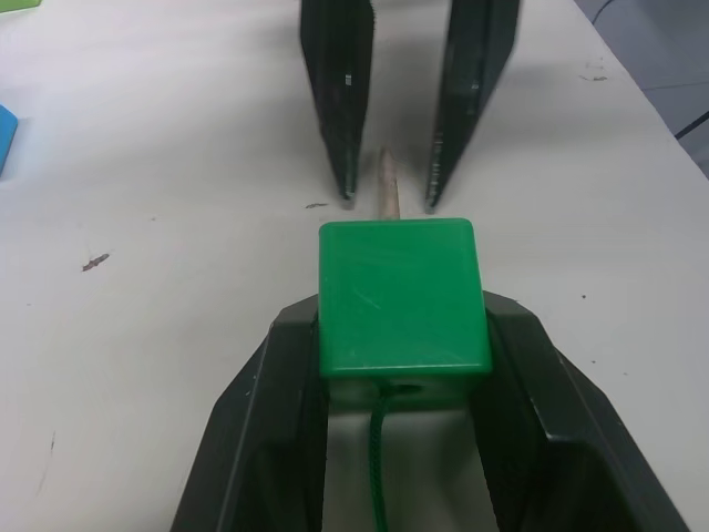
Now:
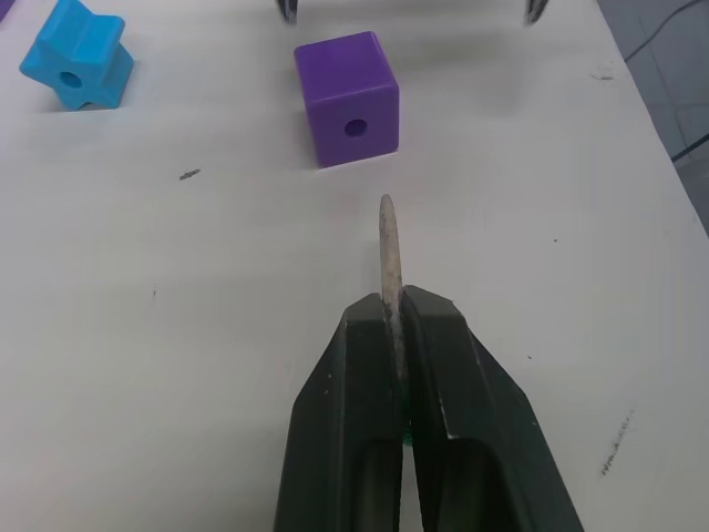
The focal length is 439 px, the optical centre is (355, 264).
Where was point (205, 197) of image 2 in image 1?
[119, 293]
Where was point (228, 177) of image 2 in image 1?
[148, 261]
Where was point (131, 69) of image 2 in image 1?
[14, 131]
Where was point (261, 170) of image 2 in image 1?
[192, 245]
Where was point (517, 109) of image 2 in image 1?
[504, 126]
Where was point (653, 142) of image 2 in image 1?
[674, 148]
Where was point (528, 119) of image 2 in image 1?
[519, 137]
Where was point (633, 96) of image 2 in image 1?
[635, 96]
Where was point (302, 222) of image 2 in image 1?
[253, 312]
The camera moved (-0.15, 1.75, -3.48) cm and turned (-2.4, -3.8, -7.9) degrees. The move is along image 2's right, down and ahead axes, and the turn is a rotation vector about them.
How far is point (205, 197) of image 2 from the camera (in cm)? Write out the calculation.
Match in image 1: (119, 293)
Lens distortion: small
With the camera's turn undone = (119, 293) rotated by (2.4, 3.8, 7.9) degrees = (155, 244)
Shift in x = 155 − 205 = -50 px
Pixels from centre = 155 − 355 = -200 px
Depth = (focal length × move right − pixels from centre × move ahead) ÷ shift = (439 × (-0.15) − (-200) × (-3.48)) ÷ (-50) = (-65.85 − 696) ÷ (-50) = -761.85 ÷ (-50) = 15.2 cm
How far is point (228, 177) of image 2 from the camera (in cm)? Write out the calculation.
Match in image 1: (148, 261)
Lens distortion: small
With the camera's turn undone = (148, 261) rotated by (2.4, 3.8, 7.9) degrees = (186, 217)
Shift in x = 186 − 228 = -42 px
Pixels from centre = 186 − 355 = -169 px
Depth = (focal length × move right − pixels from centre × move ahead) ÷ shift = (439 × (-0.15) − (-169) × (-3.48)) ÷ (-42) = (-65.85 − 588.12) ÷ (-42) = -653.97 ÷ (-42) = 15.6 cm
